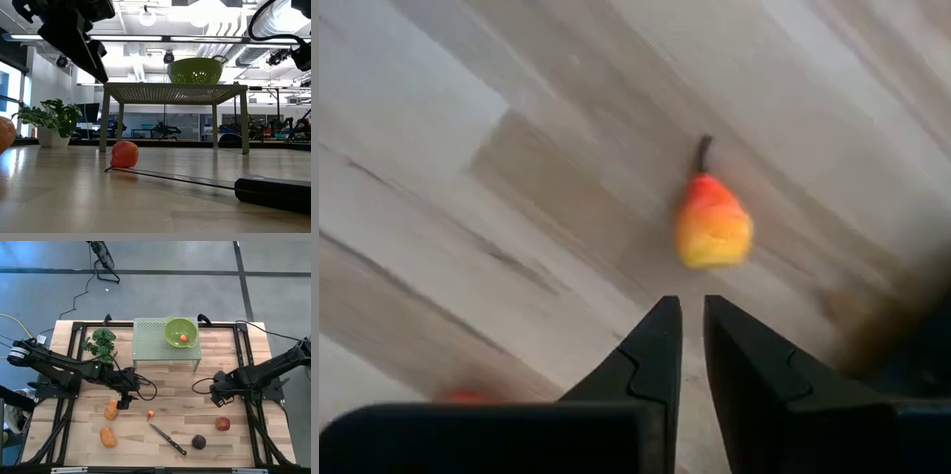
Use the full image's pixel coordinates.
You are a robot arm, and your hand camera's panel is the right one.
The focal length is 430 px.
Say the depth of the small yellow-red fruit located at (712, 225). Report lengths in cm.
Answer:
15.7 centimeters
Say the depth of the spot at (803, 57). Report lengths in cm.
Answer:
16.3 centimeters
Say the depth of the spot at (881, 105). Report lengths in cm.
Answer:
16.9 centimeters
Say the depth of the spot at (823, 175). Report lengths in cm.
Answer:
17.7 centimeters
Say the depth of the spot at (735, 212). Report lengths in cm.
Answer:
16.0 centimeters
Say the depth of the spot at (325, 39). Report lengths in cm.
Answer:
16.1 centimeters
